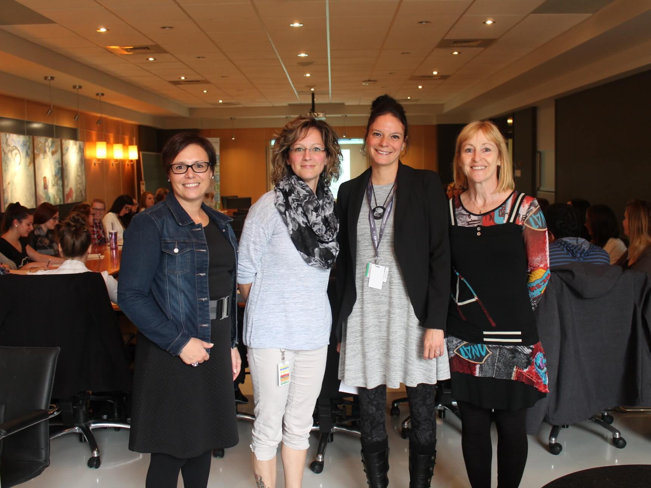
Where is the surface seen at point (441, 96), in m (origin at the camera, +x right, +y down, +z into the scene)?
(2.88, -3.67, 14.15)

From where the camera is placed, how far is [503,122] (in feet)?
46.1

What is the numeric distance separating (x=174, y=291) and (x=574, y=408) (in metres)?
2.05

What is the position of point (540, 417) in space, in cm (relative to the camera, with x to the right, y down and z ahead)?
(103, 83, 271)

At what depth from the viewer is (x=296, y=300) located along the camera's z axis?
202 centimetres

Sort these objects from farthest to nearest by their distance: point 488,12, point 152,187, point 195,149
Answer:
1. point 152,187
2. point 488,12
3. point 195,149

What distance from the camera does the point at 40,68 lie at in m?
7.89

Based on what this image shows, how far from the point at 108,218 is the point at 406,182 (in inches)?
223

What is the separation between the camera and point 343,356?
225 centimetres

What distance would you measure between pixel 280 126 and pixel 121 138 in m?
5.57

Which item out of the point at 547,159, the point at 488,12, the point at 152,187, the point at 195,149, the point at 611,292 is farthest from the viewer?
the point at 152,187

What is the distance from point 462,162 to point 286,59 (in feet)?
24.2

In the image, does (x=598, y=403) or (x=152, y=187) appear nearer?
(x=598, y=403)

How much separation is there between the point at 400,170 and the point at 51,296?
182 centimetres

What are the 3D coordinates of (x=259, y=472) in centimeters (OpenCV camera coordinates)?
(-25, 85, 212)

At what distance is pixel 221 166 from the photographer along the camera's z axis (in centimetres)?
1842

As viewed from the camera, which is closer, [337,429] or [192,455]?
[192,455]

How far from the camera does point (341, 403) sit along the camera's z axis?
3.18 metres

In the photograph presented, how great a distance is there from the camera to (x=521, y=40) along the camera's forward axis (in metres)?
7.78

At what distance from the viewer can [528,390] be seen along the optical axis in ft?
6.74

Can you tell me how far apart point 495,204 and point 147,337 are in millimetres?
1293

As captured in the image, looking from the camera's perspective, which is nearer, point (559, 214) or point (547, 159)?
point (559, 214)

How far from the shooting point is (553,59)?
312 inches
